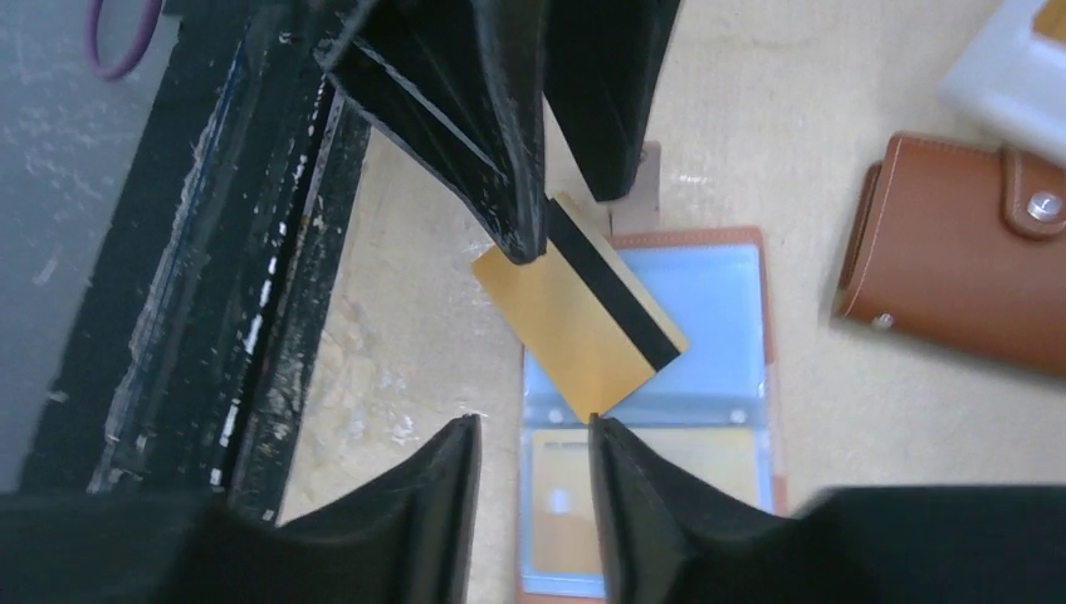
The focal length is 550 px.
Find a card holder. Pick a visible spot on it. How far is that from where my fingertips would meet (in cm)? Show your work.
Where the fingertips would meet: pixel (533, 442), depth ≈ 14.6 cm
Card holder: pixel (953, 276), depth ≈ 19.8 cm
Forward = object depth − fingertip depth = 19.8 − 14.6 = 5.2 cm
Right of the fingertips ≈ 15.3 cm
Down from the fingertips ≈ -4.8 cm
Distance = √(forward² + right² + down²) = √(5.2² + 15.3² + (-4.8)²) = 16.9 cm
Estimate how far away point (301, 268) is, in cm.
28.3
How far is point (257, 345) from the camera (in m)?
0.274
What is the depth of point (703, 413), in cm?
21.2
